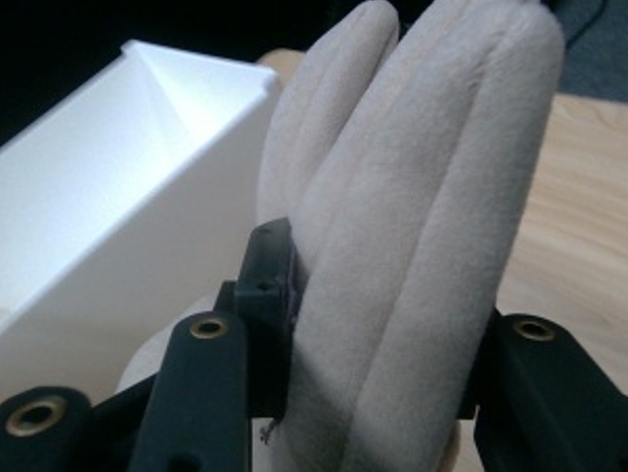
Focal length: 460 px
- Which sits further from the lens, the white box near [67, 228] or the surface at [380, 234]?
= white box near [67, 228]
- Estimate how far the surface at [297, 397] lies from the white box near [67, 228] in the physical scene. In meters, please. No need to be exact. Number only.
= 0.42
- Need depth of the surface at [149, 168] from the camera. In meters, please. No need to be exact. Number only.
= 0.46
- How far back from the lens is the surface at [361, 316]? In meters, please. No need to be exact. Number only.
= 0.07
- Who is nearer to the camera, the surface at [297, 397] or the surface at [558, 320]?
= surface at [297, 397]
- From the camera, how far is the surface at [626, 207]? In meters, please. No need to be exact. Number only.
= 0.31
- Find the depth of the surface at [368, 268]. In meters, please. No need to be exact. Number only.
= 0.07
